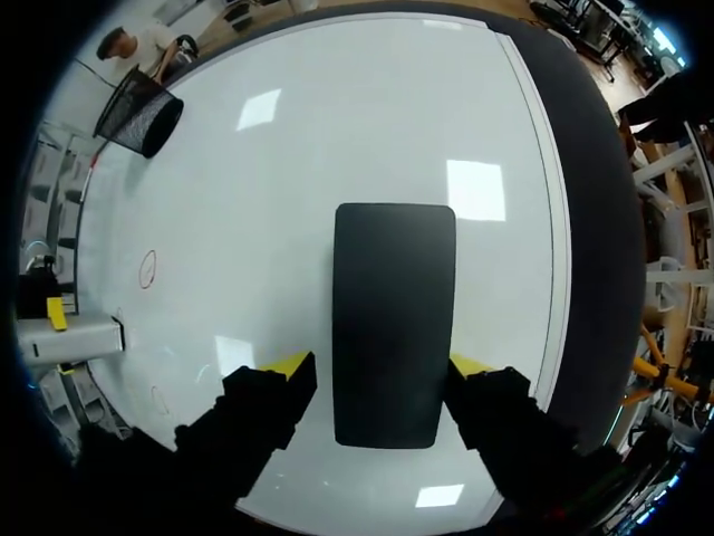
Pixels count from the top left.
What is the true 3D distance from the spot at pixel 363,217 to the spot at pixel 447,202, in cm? approx 6.0 cm
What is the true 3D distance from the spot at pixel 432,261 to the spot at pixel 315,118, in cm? approx 12.6 cm
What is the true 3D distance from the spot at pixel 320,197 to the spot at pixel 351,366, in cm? approx 9.5 cm
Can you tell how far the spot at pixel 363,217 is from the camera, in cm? That's 8.9 cm.
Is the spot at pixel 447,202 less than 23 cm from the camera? Yes.
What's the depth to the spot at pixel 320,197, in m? Roughly 0.131 m from the viewpoint.
